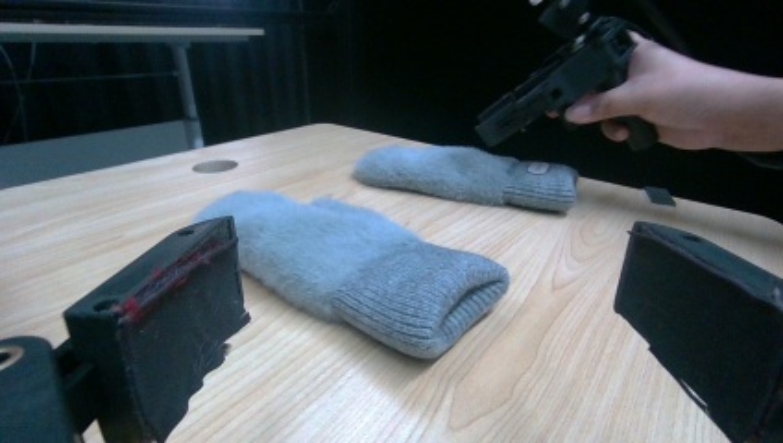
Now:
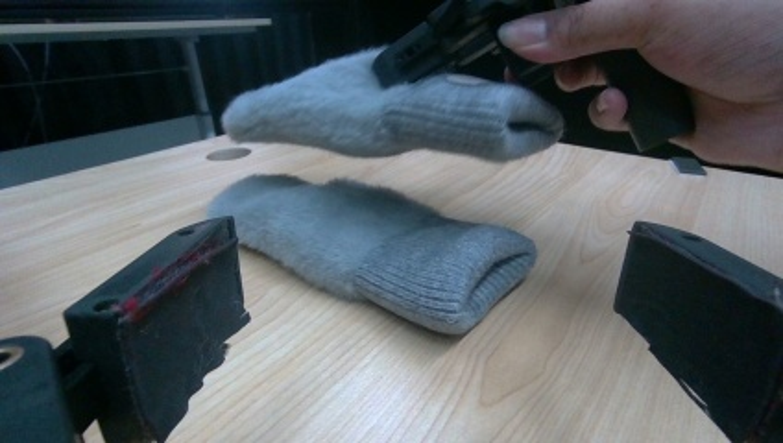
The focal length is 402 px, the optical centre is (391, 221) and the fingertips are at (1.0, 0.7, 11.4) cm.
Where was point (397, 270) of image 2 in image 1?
[374, 294]
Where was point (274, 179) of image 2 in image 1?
[258, 197]
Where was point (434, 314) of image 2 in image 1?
[408, 340]
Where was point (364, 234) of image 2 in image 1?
[344, 257]
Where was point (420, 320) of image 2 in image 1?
[394, 344]
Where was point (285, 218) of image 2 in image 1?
[268, 238]
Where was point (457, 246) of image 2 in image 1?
[432, 273]
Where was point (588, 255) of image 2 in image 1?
[559, 282]
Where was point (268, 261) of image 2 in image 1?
[249, 279]
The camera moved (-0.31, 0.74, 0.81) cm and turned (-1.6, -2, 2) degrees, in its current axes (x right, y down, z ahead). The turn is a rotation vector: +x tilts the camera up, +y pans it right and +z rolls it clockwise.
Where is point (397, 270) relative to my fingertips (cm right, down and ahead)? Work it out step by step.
In image 1: (374, 294)
Lens distortion: small
Corrected for the turn = (374, 294) rotated by (1.6, 2, -2) degrees = (390, 283)
Shift in y = 283 - 270 = 13 px
Pixels from centre = 283 - 221 = 62 px
Depth = (focal length * move down - pixels from centre * move ahead) / shift = (402 * 0.74 - 62 * 0.81) / 13 = (297.48 - 50.22) / 13 = 247.26 / 13 = 19.0 cm
Right of the camera = (x - centre x) * depth / focal length = (397 - 391) * 19.0 / 402 = 0.3 cm
Down from the camera = (y - centre y) * depth / focal length = (270 - 221) * 19.0 / 402 = 2.3 cm
Offset = (right, down, depth) - fingertips = (0.3, 2.3, 19.0) - (1.0, 0.7, 11.4) = (-0.7, 1.6, 7.6) cm
Between the fingers? no
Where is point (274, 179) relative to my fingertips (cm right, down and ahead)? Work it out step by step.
In image 1: (258, 197)
Lens distortion: small
Corrected for the turn = (258, 197) rotated by (1.6, 2, -2) degrees = (272, 190)
Shift in y = 190 - 179 = 11 px
Pixels from centre = 190 - 221 = -31 px
Depth = (focal length * move down - pixels from centre * move ahead) / shift = (402 * 0.74 - (-31) * 0.81) / 11 = (297.48 - (-25.11)) / 11 = 322.59 / 11 = 29.3 cm
Right of the camera = (x - centre x) * depth / focal length = (274 - 391) * 29.3 / 402 = -8.5 cm
Down from the camera = (y - centre y) * depth / focal length = (179 - 221) * 29.3 / 402 = -3.1 cm
Offset = (right, down, depth) - fingertips = (-8.5, -3.1, 29.3) - (1.0, 0.7, 11.4) = (-9.5, -3.8, 17.9) cm
Between the fingers? no
